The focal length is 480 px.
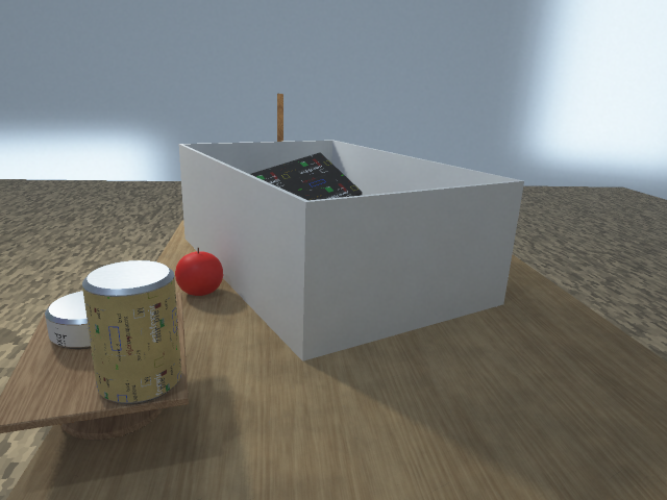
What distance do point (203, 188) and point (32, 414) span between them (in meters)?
0.59

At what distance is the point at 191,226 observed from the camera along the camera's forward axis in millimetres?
1064

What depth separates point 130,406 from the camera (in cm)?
41.8

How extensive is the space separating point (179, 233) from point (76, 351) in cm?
69.0

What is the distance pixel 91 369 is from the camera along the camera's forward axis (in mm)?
468

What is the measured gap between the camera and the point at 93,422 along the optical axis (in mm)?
505

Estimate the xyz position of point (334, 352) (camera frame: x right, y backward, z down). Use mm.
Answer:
(1, -671, 144)

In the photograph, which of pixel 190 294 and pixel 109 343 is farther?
pixel 190 294

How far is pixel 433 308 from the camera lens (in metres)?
0.75

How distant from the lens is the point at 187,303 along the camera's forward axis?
0.80m

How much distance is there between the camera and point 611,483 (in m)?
0.46

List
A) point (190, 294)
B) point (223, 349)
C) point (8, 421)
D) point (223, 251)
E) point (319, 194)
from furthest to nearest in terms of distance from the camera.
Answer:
point (319, 194) → point (223, 251) → point (190, 294) → point (223, 349) → point (8, 421)

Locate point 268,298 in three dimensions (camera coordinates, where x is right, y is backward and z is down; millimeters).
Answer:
(-98, -723, 73)

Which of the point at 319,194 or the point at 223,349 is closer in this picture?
the point at 223,349

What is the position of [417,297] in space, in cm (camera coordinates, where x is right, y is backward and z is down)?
(12.7, -72.6, 7.2)

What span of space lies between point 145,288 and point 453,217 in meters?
0.47

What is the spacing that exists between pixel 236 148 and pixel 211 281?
1.418ft

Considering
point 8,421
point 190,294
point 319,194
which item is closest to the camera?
point 8,421

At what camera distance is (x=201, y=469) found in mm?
460

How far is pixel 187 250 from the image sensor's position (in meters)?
1.05

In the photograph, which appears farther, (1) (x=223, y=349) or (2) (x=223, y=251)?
(2) (x=223, y=251)

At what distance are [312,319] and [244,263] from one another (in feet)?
0.70

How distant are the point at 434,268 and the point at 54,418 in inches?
20.37
